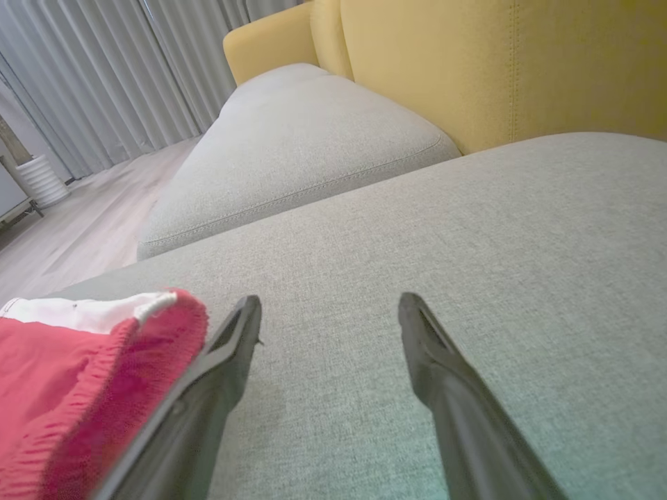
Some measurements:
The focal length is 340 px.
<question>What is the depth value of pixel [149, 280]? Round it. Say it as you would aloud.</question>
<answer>Twelve inches.</answer>
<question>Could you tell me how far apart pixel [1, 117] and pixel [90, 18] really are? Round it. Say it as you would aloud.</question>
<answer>Forty-four inches.</answer>
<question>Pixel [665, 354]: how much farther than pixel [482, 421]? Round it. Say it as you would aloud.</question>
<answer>Three inches.</answer>
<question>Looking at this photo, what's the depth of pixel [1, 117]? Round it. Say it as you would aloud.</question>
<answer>One hundred one inches.</answer>
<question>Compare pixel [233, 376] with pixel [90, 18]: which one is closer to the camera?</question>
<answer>Pixel [233, 376].</answer>
